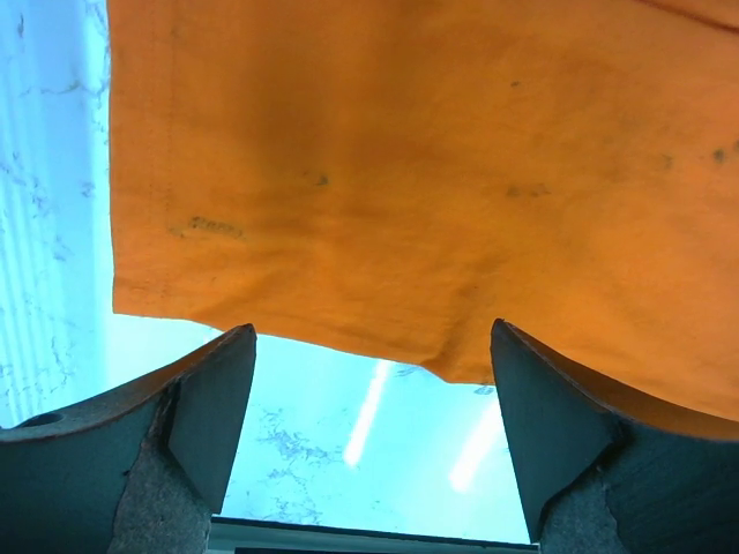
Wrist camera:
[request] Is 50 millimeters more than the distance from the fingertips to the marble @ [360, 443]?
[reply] no
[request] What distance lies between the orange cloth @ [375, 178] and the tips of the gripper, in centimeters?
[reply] 6.5 centimeters
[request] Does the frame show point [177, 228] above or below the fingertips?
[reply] above
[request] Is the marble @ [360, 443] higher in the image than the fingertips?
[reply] no
